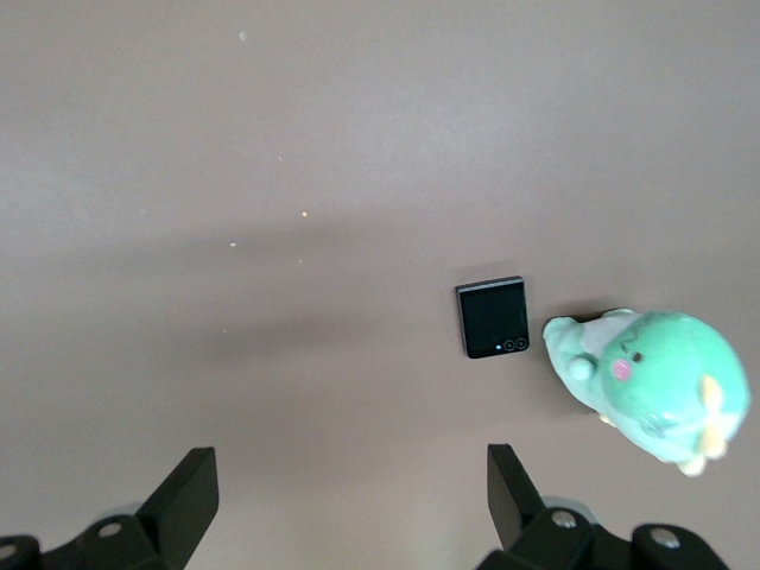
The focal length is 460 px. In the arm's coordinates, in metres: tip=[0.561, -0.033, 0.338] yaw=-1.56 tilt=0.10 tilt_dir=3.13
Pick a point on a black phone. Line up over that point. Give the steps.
Black phone: at (492, 305)
Where the gripper would land: (370, 274)
Offset right in the picture ≈ 0.131 m
Offset up in the picture ≈ -0.033 m
Picture right, in the arm's axes = (cos(yaw), sin(yaw)) = (cos(-1.56), sin(-1.56)) = (0.011, -1.000)
Picture up, in the arm's axes = (-sin(yaw), cos(yaw)) = (1.000, 0.011)
Move = offset right × picture right + offset up × picture up = 0.131 × (0.011, -1.000) + (-0.033) × (1.000, 0.011) = (-0.032, -0.131) m
Target = tip + move = (0.561, -0.033) + (-0.032, -0.131) = (0.529, -0.164) m
Distance to move = √((-0.032)² + (-0.131)²) = 0.135 m
Lined up already (within 0.02 m)? 0.135 ≥ 0.02, so no
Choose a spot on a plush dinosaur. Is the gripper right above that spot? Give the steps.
Plush dinosaur: at (660, 377)
Where the gripper would land: (370, 274)
Offset right in the picture ≈ 0.225 m
Offset up in the picture ≈ -0.051 m
Picture right, in the arm's axes = (cos(yaw), sin(yaw)) = (cos(-1.56), sin(-1.56)) = (0.011, -1.000)
Picture up, in the arm's axes = (-sin(yaw), cos(yaw)) = (1.000, 0.011)
Move = offset right × picture right + offset up × picture up = 0.225 × (0.011, -1.000) + (-0.051) × (1.000, 0.011) = (-0.049, -0.226) m
Target = tip + move = (0.561, -0.033) + (-0.049, -0.226) = (0.512, -0.259) m
Distance to move = √((-0.049)² + (-0.226)²) = 0.231 m
Lined up (within 0.02 m)? 0.231 ≥ 0.02, so no
